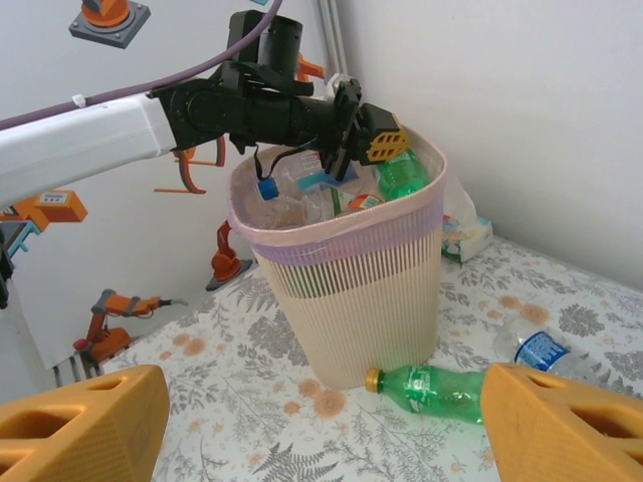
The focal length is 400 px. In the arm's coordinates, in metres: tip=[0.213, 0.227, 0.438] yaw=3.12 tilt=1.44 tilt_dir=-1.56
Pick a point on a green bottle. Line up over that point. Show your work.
Green bottle: pixel (429, 391)
Where the gripper would land: below the picture
Gap right in the picture ≈ 0.057 m
Gap up in the picture ≈ 0.239 m
Picture right, in the arm's axes = (cos(yaw), sin(yaw)) = (cos(3.12), sin(3.12)) = (-1.000, 0.022)
Picture up, in the arm's axes = (-sin(yaw), cos(yaw)) = (-0.022, -1.000)
Move = gap right × picture right + gap up × picture up = 0.057 × (-1.000, 0.022) + 0.239 × (-0.022, -1.000) = (-0.062, -0.238) m
Target = tip + move = (0.213, 0.227) + (-0.062, -0.238) = (0.151, -0.011) m
Length of the move = √((-0.062)² + (-0.238)²) = 0.246 m
Lined up before moving (within 0.02 m)? 0.246 ≥ 0.02, so no
